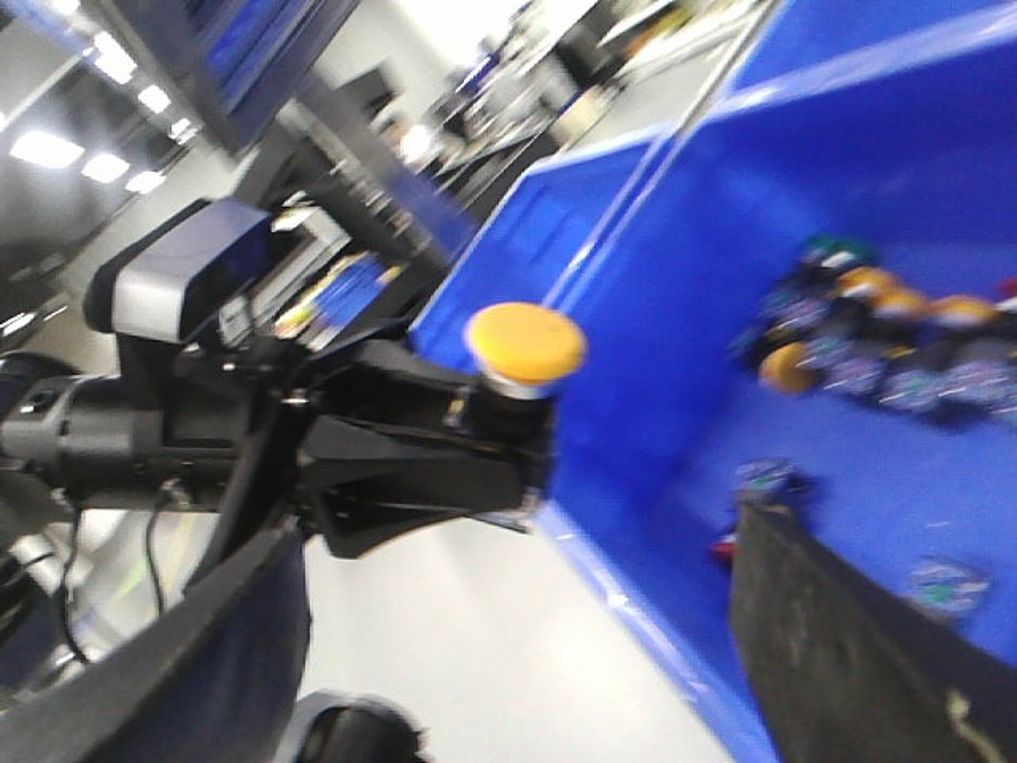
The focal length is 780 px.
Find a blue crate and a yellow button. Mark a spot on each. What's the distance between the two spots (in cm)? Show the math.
Blue crate: pixel (884, 143), depth ≈ 48.4 cm
Yellow button: pixel (531, 345), depth ≈ 24.9 cm
Gap across the image ≈ 25.9 cm
Depth gap = 48.4 − 24.9 = 23.5 cm
Total distance = √(gap across the image² + depth gap²) = √(25.9² + 23.5²) = 35.0 cm
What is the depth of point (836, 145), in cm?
51.5
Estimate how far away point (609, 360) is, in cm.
61.2
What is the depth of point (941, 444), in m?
0.46
